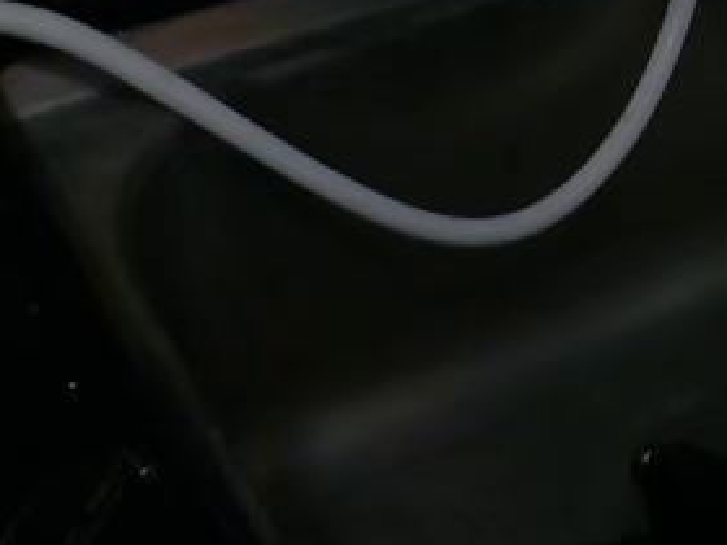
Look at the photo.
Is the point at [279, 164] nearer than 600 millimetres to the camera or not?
yes
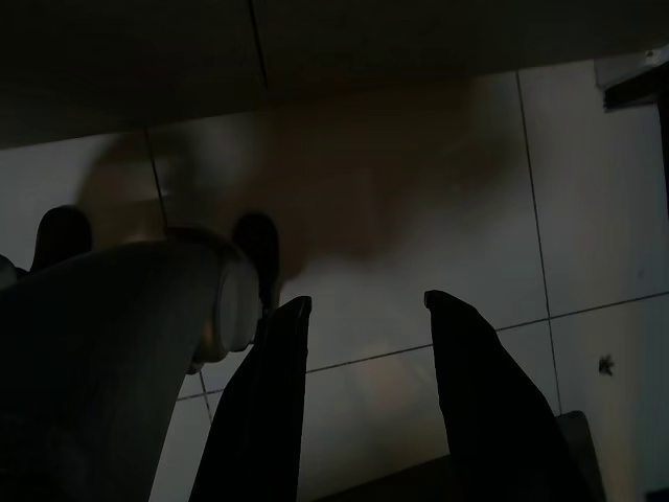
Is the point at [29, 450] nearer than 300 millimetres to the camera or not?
yes
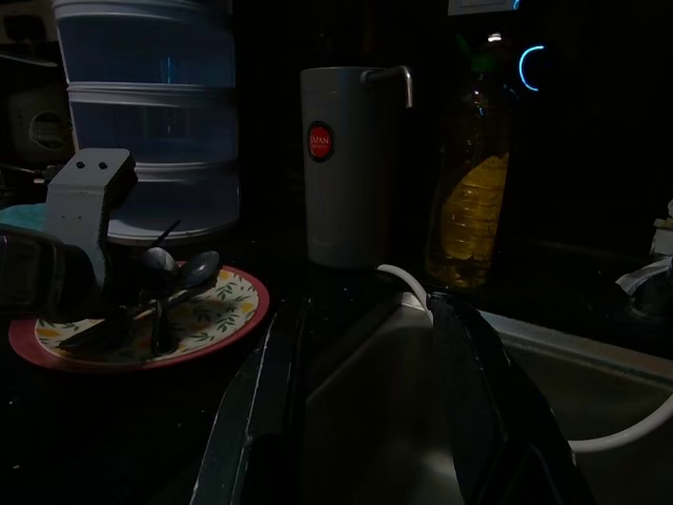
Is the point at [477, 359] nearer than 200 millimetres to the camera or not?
yes
